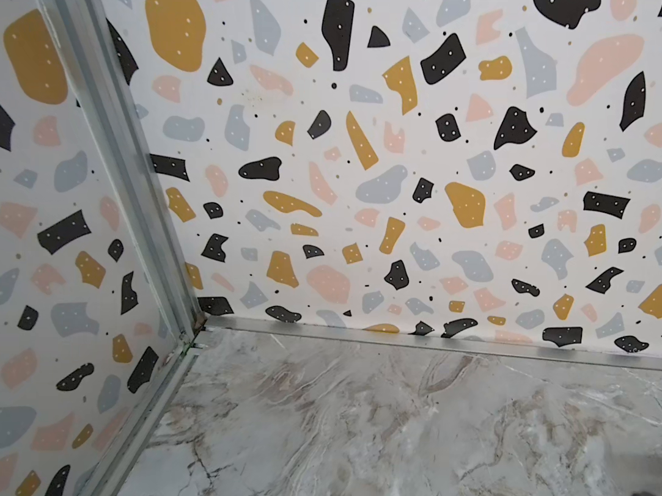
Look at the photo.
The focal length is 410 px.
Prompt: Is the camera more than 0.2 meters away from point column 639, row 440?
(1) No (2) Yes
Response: 2

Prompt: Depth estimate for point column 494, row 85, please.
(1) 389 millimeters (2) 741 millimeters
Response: 1

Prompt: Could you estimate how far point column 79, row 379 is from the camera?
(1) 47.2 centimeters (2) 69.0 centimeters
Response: 1

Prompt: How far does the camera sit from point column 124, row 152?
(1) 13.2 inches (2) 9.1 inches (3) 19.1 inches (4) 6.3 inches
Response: 3

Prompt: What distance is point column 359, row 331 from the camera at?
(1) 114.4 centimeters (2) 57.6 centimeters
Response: 2

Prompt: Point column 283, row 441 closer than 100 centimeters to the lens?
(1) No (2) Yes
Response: 2

